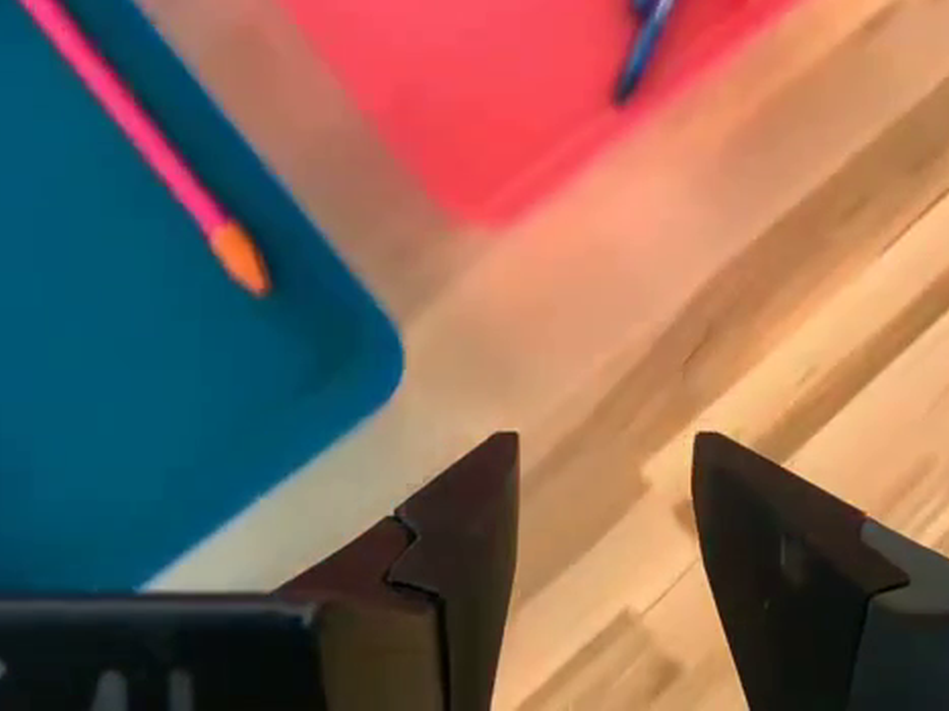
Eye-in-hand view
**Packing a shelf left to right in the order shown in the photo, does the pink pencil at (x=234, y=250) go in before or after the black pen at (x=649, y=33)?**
before

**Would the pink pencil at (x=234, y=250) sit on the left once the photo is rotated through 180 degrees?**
no

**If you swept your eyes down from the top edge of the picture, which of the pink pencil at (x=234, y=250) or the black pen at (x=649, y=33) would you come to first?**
the black pen

